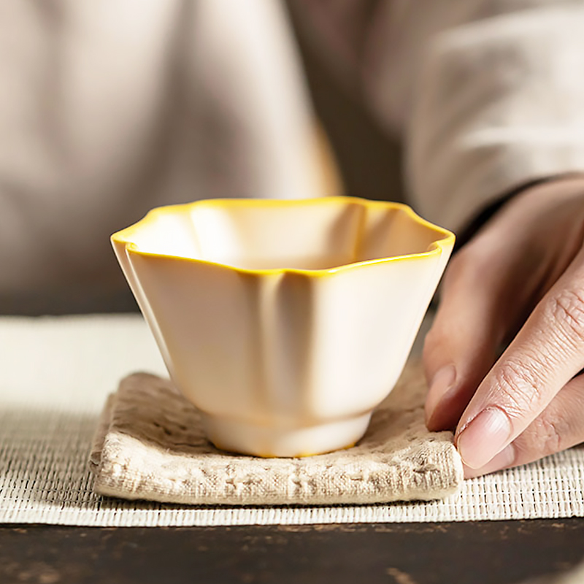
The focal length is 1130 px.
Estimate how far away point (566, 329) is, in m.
0.262
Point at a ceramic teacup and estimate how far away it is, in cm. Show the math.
Location: (284, 311)
Opposite edges: (141, 308), (421, 314)
Size in the image = √((421 − 141)² + (314 − 308)²) = 280 px
True size ≈ 6.2 cm
Depth = focal length × true size / size in the image = 1130 × 6.2 / 280 = 25.0 cm
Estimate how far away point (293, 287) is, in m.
0.234
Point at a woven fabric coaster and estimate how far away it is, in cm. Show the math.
Location: (206, 474)
Opposite edges: (93, 447), (460, 462)
Size in the image = √((460 − 93)² + (462 − 447)²) = 367 px
True size ≈ 8.0 cm
Depth = focal length × true size / size in the image = 1130 × 8.0 / 367 = 24.6 cm
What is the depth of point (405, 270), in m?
0.242
